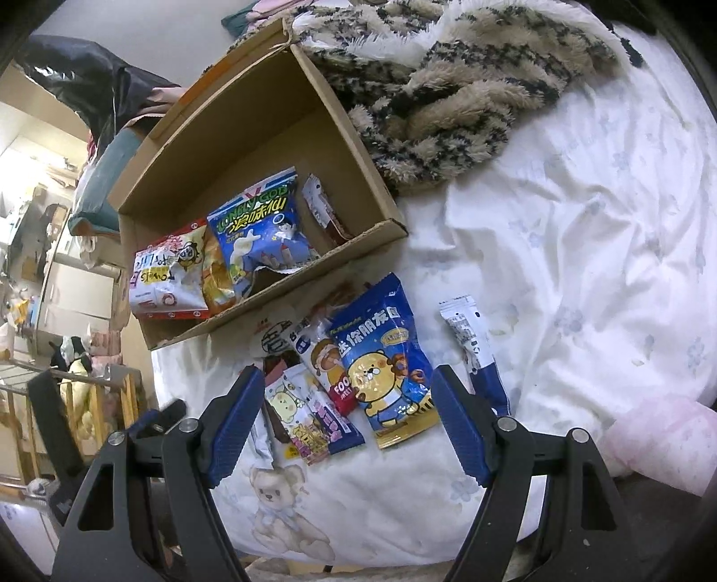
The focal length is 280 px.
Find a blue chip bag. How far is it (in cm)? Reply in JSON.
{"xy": [389, 370], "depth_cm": 18.5}
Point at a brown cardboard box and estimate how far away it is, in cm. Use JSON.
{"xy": [272, 114], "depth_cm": 23.3}
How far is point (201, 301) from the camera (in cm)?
23.8
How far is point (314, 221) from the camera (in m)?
0.267
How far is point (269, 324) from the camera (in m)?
0.280
